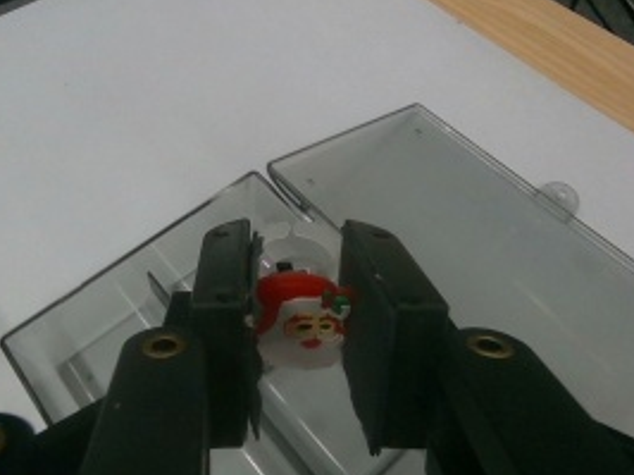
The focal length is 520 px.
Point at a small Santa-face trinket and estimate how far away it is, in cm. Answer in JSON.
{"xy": [303, 304], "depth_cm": 8.7}
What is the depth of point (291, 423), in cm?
21.2
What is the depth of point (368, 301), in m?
0.082
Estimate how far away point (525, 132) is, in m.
0.294
